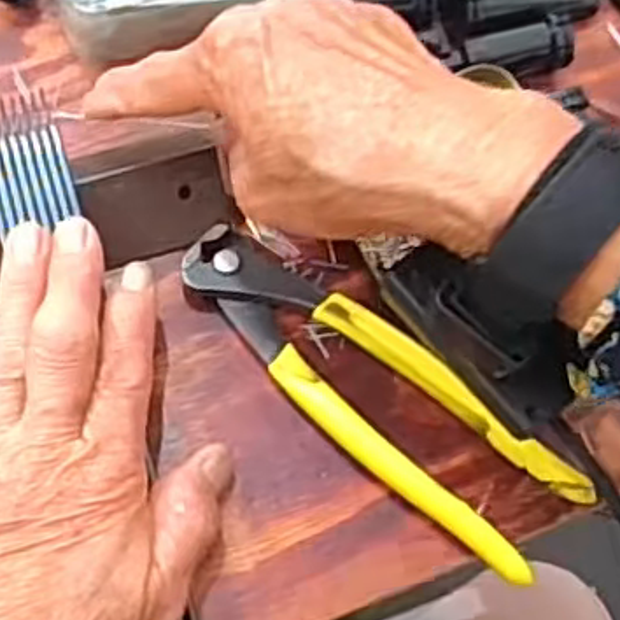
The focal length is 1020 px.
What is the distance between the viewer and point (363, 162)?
29.9 cm

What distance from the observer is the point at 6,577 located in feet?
0.984

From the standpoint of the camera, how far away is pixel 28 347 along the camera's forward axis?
331mm

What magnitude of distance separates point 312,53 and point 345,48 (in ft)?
0.034

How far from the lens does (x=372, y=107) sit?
30.0cm

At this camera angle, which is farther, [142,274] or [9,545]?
[142,274]

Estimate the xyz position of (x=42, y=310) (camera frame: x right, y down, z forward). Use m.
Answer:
(-0.089, 0.000, 0.336)

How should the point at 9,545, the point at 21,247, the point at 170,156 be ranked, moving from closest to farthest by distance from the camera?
the point at 9,545
the point at 21,247
the point at 170,156

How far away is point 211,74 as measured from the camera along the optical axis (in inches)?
12.66

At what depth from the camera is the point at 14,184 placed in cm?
36.6

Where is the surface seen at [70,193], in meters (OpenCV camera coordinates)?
(-0.088, -0.043, 0.372)

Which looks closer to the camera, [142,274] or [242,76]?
[242,76]

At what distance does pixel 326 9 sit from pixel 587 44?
0.589 ft

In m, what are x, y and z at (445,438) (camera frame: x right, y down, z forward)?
(0.050, 0.048, 0.382)

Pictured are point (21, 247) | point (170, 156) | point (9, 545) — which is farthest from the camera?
point (170, 156)

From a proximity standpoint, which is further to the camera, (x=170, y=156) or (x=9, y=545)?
(x=170, y=156)

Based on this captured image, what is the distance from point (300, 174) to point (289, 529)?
0.128m

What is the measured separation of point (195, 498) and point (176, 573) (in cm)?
2.7

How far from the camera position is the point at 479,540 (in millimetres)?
356

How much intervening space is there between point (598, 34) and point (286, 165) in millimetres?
219

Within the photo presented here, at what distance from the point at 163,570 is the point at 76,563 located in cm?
2.8

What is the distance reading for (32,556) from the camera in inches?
11.95

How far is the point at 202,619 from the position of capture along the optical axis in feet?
1.121
